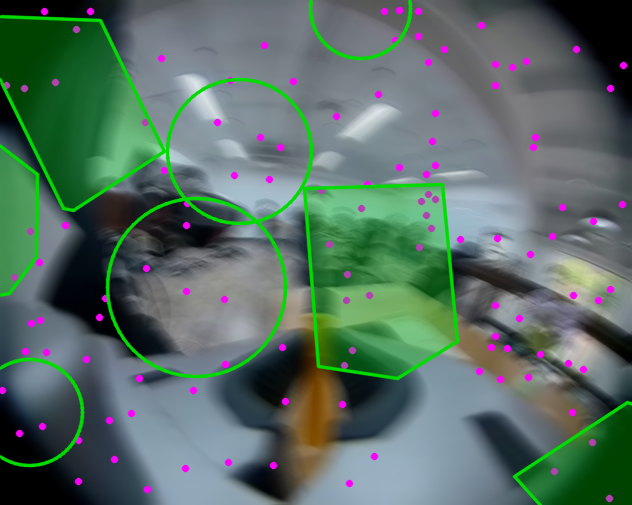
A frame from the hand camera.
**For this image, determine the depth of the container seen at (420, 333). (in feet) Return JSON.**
{"answer_ft": 1.2}

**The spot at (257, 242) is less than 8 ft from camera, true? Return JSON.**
{"answer": false}

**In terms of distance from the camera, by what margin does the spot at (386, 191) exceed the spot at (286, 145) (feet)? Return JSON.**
{"answer_ft": 5.7}

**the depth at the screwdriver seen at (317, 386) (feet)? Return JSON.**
{"answer_ft": 0.3}

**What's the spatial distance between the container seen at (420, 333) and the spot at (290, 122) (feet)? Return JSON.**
{"answer_ft": 14.3}

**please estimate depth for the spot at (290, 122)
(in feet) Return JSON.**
{"answer_ft": 9.4}

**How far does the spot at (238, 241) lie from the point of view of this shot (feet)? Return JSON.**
{"answer_ft": 16.2}

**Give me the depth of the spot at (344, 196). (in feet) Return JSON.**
{"answer_ft": 17.7}

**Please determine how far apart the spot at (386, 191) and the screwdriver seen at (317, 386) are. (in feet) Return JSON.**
{"answer_ft": 22.6}

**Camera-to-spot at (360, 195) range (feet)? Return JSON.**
{"answer_ft": 18.0}

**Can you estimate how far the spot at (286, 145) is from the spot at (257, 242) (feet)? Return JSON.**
{"answer_ft": 11.2}

